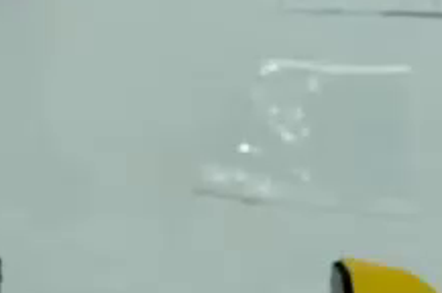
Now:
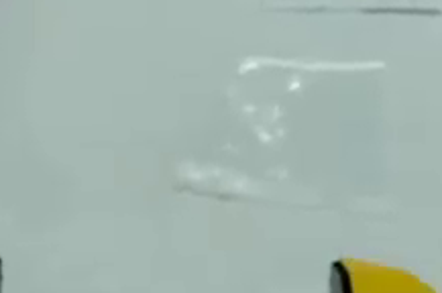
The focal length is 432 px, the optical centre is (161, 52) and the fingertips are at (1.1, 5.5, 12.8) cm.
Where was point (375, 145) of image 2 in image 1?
[395, 148]
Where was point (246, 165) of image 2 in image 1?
[264, 166]
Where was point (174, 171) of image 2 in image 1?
[195, 174]
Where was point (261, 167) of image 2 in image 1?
[280, 169]
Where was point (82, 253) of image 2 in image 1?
[96, 253]
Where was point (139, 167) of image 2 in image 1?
[156, 168]
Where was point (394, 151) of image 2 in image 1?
[413, 154]
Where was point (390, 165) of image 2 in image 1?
[408, 168]
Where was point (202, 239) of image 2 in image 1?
[219, 241]
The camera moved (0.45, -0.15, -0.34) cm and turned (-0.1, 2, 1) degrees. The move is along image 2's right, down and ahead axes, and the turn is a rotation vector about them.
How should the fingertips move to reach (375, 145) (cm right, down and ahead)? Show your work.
Match in image 1: (395, 148)
Lens distortion: too large to triangulate
Depth ≈ 32.6 cm
Right of the camera ≈ 18.0 cm
Down from the camera ≈ 7.8 cm
Offset = (right, down, depth) - fingertips = (18.0, 7.8, 32.6) - (1.1, 5.5, 12.8) = (16.9, 2.3, 19.8) cm
Between the fingers? no
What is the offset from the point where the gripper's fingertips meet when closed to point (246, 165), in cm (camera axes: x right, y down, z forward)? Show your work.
Match in image 1: (264, 166)
Lens distortion: small
Corrected for the turn = (264, 166) rotated by (0.1, -2, -1) degrees = (250, 163)
Parallax in x = 250 - 246 = 4 px, too small to triangulate
Depth ≈ 34.5 cm
Right of the camera ≈ 7.1 cm
Down from the camera ≈ 9.3 cm
Offset = (right, down, depth) - fingertips = (7.1, 9.3, 34.5) - (1.1, 5.5, 12.8) = (6.0, 3.8, 21.7) cm
Between the fingers? no
